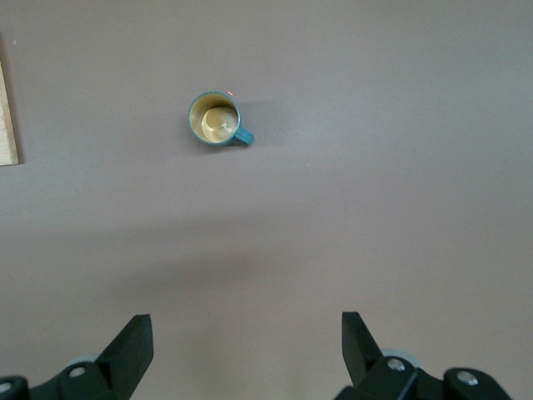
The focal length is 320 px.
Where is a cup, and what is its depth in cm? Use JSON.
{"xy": [213, 112], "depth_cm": 59.3}
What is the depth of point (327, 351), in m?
0.645
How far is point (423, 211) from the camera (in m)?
0.617
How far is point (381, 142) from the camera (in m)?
0.605
